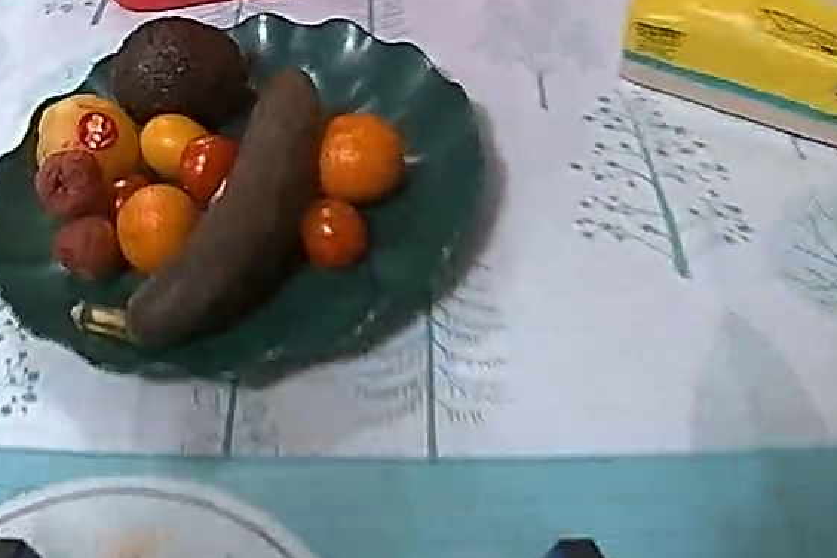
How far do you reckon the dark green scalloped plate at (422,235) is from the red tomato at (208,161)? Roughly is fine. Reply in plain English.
Straight-line distance, the dark green scalloped plate at (422,235) to the red tomato at (208,161): 102 mm.
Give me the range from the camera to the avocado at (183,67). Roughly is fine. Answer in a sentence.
From where the picture was taken, the avocado at (183,67) is about 436 mm away.
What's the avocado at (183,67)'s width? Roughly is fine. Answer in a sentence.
The width across the avocado at (183,67) works out to 68 mm.
